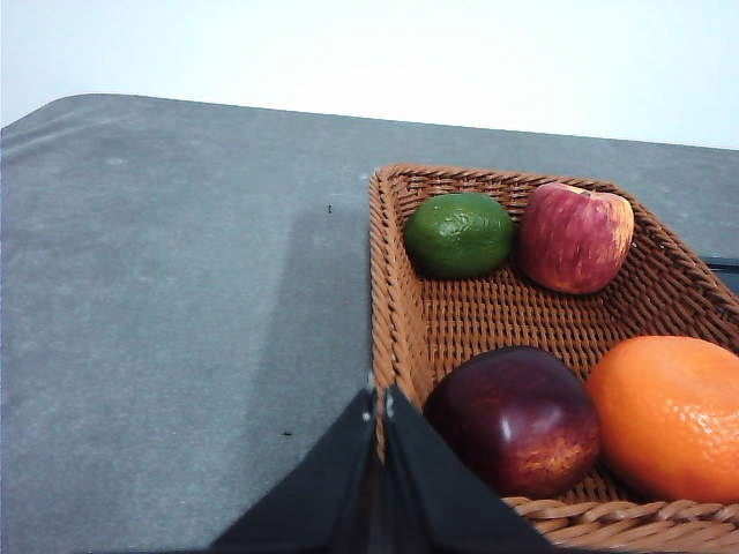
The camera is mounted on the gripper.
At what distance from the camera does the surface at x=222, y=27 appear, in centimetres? approximately 63.8 centimeters
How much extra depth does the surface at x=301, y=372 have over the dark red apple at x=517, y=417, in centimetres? approximately 10.1 centimeters
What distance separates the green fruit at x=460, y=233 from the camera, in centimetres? approximately 33.7 centimeters
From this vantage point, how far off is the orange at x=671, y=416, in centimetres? approximately 20.5 centimeters
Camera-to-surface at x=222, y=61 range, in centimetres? approximately 66.0 centimeters
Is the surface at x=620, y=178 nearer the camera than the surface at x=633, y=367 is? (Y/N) N
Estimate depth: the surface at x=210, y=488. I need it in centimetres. approximately 22.9 centimeters
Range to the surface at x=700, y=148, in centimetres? approximately 74.5 centimeters
